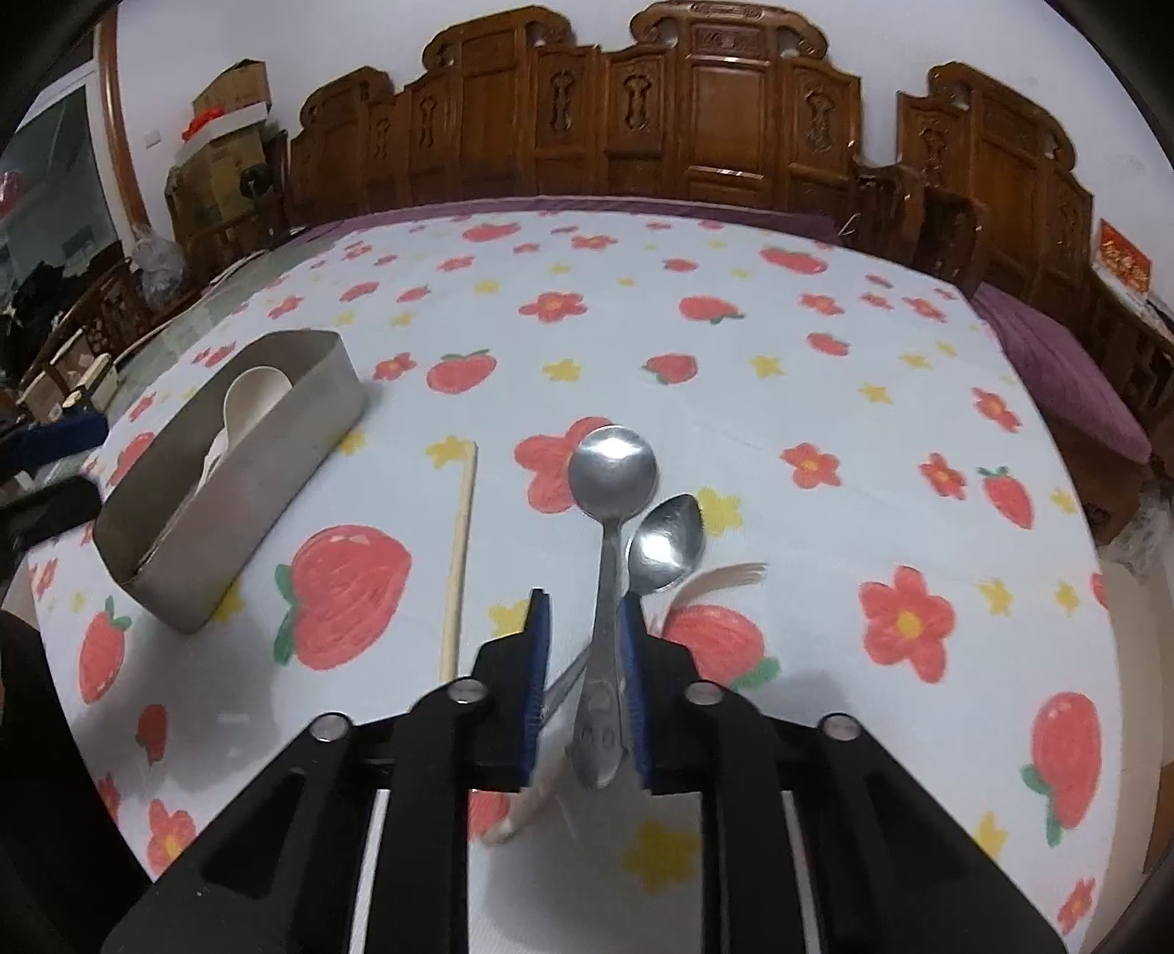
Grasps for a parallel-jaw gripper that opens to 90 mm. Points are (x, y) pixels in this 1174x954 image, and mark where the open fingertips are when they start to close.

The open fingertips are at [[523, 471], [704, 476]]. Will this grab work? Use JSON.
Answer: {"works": true}

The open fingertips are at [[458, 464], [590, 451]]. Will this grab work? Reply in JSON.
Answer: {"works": false, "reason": "finger_hits_object"}

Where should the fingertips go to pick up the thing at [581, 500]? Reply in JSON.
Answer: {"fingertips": [[547, 482], [679, 478]]}

